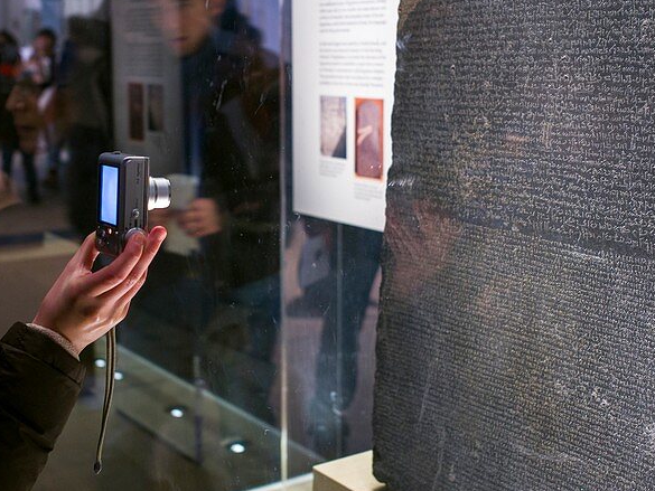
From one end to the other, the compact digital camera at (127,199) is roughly 0.1 m.
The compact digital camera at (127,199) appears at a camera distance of 1.6 m.
